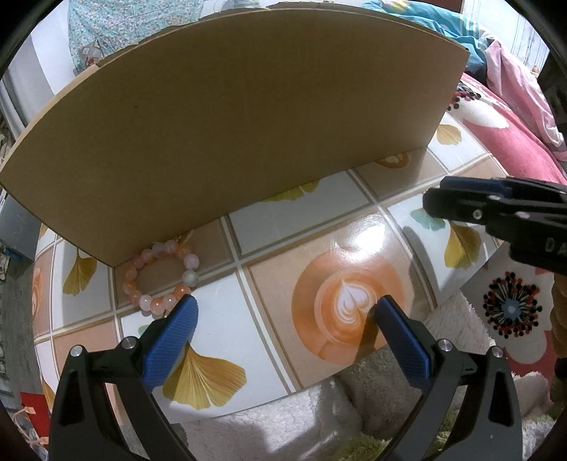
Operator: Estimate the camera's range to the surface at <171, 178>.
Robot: approximately 9.1 cm
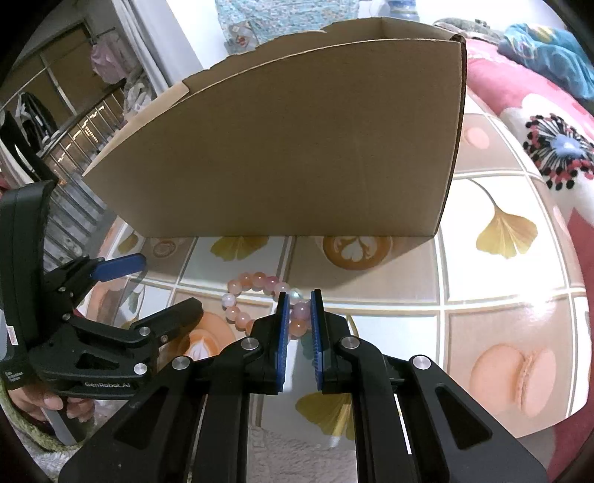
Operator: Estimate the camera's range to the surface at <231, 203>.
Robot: approximately 13.5 cm
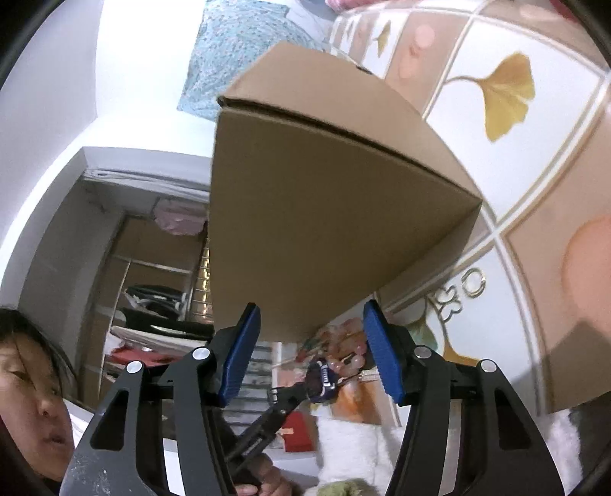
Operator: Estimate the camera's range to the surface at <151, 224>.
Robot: approximately 239.6 cm
